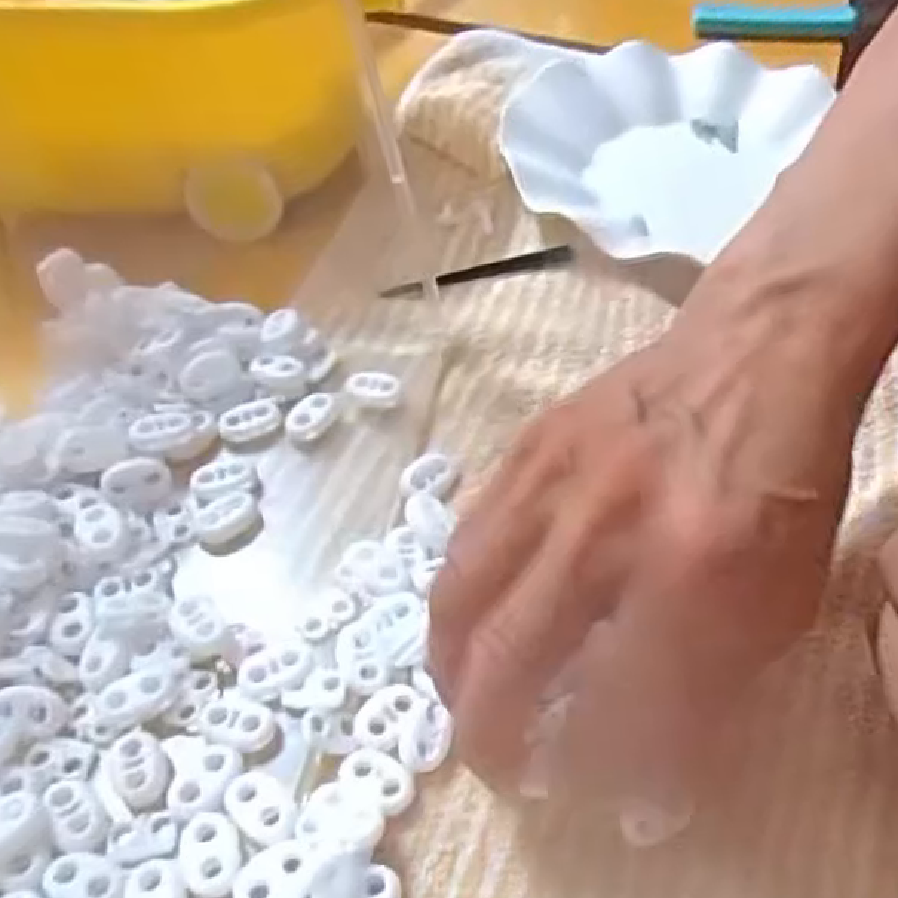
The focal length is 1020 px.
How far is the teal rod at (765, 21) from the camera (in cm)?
61.3
